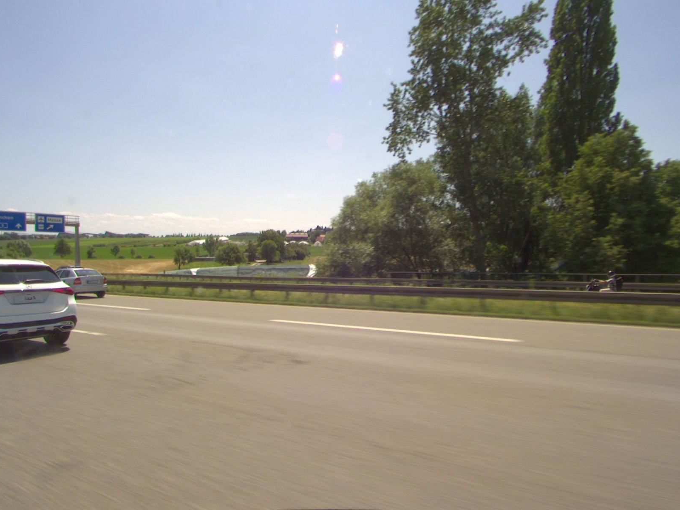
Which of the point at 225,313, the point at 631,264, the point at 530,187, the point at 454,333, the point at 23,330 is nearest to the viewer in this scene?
the point at 23,330

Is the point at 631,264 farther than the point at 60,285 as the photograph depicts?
Yes

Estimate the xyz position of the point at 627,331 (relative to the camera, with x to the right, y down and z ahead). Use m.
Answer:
(6.77, 1.74, 9.99)

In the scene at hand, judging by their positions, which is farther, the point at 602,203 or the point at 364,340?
the point at 602,203

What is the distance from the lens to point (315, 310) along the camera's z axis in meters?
14.5

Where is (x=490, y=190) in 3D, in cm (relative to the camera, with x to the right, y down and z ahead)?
(1385, -573, 3891)

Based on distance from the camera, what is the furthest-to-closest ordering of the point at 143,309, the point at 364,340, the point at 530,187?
the point at 530,187
the point at 143,309
the point at 364,340

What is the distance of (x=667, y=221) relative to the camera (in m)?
29.8

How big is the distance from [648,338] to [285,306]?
36.8ft

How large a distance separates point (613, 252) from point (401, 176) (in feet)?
66.4

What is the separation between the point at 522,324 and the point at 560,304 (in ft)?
9.63

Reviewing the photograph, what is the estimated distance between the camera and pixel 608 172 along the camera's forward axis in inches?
1186

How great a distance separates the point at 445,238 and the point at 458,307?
30170 millimetres

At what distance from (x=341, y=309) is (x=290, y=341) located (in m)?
6.66

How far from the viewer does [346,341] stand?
8439 mm

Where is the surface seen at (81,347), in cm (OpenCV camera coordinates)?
(-462, 159, 732)

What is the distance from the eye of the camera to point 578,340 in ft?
28.7

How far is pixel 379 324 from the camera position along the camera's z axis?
1106 centimetres

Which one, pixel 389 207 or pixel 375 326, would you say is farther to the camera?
pixel 389 207

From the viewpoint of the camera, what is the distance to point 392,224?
36.2m

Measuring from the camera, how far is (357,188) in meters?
43.4

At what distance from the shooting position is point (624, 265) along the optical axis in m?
28.8

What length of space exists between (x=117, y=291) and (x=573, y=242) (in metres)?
29.4
